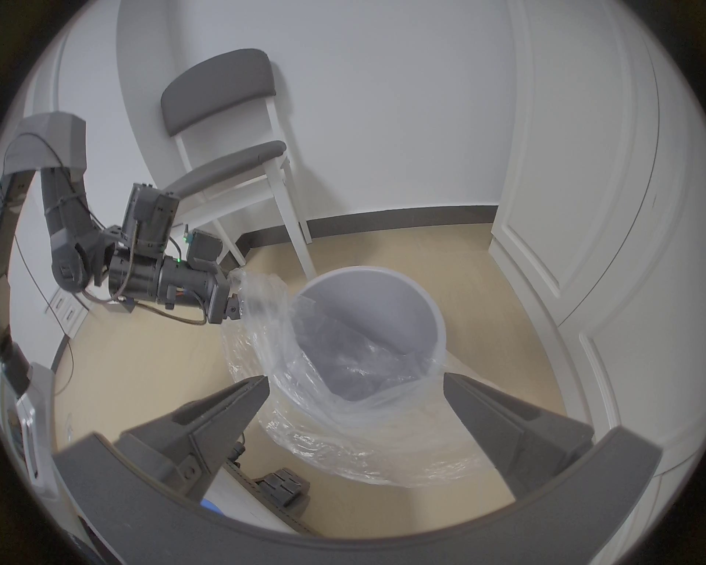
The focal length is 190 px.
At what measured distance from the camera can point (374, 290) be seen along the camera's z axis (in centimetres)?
32.9

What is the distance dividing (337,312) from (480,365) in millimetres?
362

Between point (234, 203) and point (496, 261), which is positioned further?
point (496, 261)

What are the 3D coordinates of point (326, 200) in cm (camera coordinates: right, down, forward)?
(-10.6, -34.1, 73.8)

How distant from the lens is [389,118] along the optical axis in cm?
50.6

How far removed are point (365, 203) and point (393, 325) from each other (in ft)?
1.85

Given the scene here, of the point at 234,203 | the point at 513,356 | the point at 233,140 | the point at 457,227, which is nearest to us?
the point at 234,203

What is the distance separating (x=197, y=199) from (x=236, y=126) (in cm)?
47.1

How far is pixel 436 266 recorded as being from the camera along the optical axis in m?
0.63

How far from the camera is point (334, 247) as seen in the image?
0.79 metres

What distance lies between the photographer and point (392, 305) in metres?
0.33

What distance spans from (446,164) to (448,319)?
22.53 inches

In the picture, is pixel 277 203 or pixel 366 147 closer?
pixel 277 203

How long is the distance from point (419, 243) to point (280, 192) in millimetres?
571

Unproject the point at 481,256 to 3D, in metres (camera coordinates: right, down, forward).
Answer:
(0.483, -0.100, 0.625)

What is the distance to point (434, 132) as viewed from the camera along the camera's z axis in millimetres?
527

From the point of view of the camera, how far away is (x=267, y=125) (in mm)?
507

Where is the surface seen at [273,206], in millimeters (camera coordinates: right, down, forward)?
(-344, -334, 755)

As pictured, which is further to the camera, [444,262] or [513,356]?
[444,262]

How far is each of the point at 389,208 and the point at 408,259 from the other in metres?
0.25

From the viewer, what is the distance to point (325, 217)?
792 millimetres

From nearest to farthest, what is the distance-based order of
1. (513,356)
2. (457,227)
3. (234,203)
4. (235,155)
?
(235,155), (234,203), (513,356), (457,227)

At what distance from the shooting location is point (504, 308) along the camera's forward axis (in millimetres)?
467
